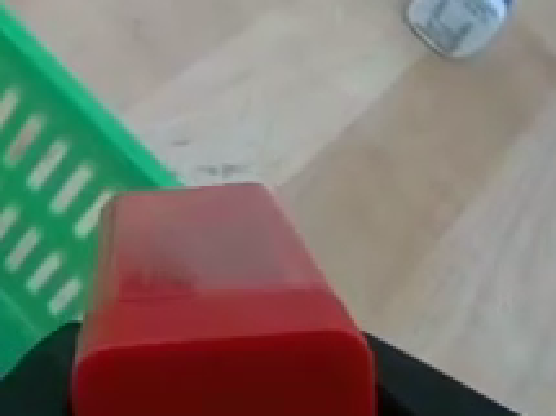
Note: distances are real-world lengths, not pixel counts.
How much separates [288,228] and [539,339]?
0.20 metres

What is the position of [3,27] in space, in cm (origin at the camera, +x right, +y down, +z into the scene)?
(-5.2, -3.4, 15.2)

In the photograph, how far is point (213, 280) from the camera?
0.09 meters

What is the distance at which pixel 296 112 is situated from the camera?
276 mm

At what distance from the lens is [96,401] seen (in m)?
0.07

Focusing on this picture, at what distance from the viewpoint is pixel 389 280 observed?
263 millimetres

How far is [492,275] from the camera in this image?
0.956 feet

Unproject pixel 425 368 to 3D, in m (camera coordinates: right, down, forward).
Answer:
(0.015, 0.017, 0.093)

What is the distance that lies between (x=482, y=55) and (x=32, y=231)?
9.21 inches

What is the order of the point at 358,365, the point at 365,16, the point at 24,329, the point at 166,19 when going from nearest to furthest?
1. the point at 358,365
2. the point at 24,329
3. the point at 166,19
4. the point at 365,16

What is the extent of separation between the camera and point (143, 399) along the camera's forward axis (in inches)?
2.88

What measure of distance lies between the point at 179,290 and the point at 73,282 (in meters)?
0.10

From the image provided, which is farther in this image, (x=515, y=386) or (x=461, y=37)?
(x=461, y=37)

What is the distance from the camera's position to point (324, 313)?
0.08 meters

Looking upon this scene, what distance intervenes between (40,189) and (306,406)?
104 mm

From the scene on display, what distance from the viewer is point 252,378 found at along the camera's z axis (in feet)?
0.24

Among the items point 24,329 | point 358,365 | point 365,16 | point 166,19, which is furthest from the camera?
point 365,16

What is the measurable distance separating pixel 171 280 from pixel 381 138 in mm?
215

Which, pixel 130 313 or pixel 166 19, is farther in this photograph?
pixel 166 19

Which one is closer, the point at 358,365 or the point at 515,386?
the point at 358,365

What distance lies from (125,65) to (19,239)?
8.7 cm

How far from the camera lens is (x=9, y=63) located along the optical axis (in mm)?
154

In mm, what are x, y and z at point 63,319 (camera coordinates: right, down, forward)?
(-48, 25, 182)
